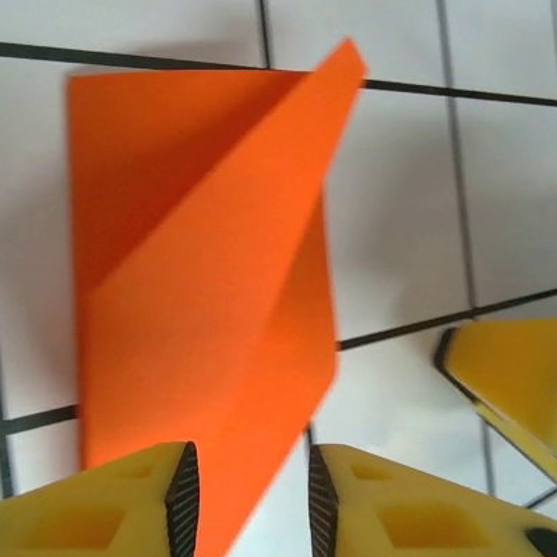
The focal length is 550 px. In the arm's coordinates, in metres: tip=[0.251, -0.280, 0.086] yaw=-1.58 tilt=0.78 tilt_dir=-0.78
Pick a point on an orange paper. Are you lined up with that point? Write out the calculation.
Orange paper: pixel (207, 334)
Going straight down, the gripper lands at: (124, 413)
Gap right in the image ≈ 0.019 m
Gap up in the image ≈ 0.020 m
Image right, in the arm's axes = (cos(yaw), sin(yaw)) = (cos(-1.58), sin(-1.58)) = (-0.009, -1.000)
Image up, in the arm's axes = (-sin(yaw), cos(yaw)) = (1.000, -0.009)
Move = gap right × image right + gap up × image up = 0.019 × (-0.009, -1.000) + 0.020 × (1.000, -0.009) = (0.020, -0.019) m
Target = tip + move = (0.251, -0.280) + (0.020, -0.019) = (0.271, -0.299) m
Length of the move = √(0.020² + (-0.019)²) = 0.028 m
Lined up (within 0.02 m)? 0.028 ≥ 0.02, so no
